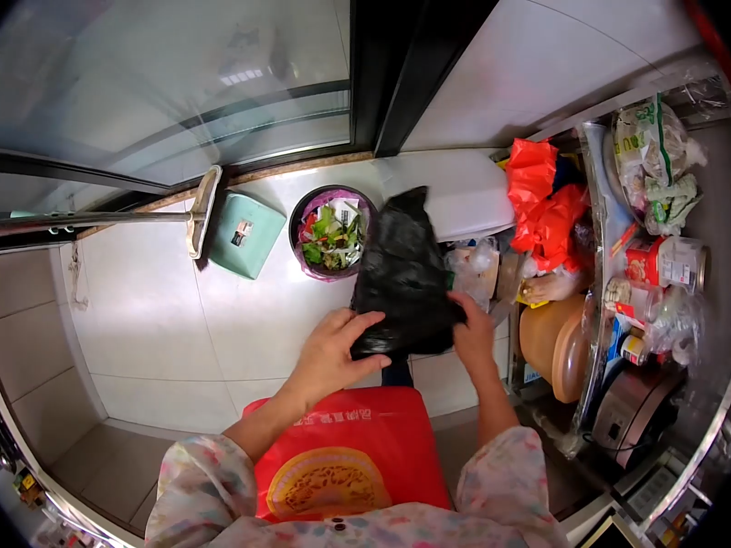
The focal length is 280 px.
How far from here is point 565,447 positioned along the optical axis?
1.906ft

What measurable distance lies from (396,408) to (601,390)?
2.158 ft

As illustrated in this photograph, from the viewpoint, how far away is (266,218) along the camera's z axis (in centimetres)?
94.8

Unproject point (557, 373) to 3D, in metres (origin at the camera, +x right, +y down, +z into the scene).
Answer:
(0.599, 0.312, 0.686)

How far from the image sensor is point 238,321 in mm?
1000

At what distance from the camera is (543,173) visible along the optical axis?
0.67 m

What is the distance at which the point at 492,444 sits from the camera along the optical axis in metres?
0.29

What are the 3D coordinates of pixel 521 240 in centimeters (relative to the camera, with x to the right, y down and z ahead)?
(42.5, -8.8, 68.0)

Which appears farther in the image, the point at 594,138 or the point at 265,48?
the point at 265,48

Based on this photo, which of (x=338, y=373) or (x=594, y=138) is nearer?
(x=338, y=373)

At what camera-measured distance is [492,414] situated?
12.94 inches

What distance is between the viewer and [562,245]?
69.8 cm

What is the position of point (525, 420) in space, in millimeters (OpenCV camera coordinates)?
(583, 535, 801)

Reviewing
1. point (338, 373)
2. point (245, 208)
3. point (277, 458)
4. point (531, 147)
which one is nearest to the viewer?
point (338, 373)

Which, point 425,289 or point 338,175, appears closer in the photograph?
point 425,289

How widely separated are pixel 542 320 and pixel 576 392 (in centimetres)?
28.3

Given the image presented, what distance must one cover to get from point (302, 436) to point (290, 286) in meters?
0.64

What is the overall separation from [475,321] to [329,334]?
203 mm

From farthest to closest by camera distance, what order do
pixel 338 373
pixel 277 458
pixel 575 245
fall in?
1. pixel 575 245
2. pixel 277 458
3. pixel 338 373

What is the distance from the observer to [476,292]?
31.56 inches

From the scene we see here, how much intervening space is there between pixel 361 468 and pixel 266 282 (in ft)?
2.43

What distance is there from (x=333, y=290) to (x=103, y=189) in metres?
0.95

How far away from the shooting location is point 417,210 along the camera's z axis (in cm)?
48.3
